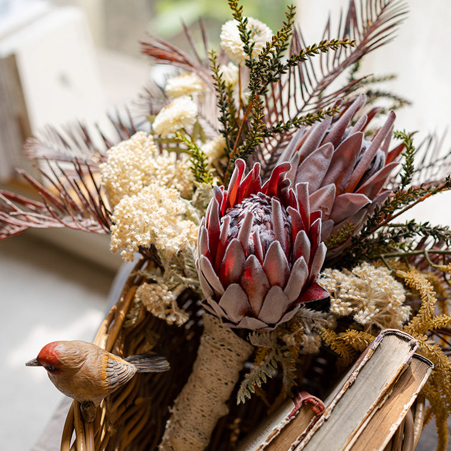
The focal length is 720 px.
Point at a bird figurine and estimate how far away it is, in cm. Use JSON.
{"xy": [91, 370], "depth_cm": 50.5}
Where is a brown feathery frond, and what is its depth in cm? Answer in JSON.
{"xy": [83, 139], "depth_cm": 69.4}
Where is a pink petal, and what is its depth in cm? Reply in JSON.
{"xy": [370, 153], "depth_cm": 53.8}
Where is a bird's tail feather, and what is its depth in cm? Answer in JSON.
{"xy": [149, 362], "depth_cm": 56.7}
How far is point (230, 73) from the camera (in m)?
0.65
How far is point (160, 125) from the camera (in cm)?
59.5
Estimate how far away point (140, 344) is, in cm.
61.0
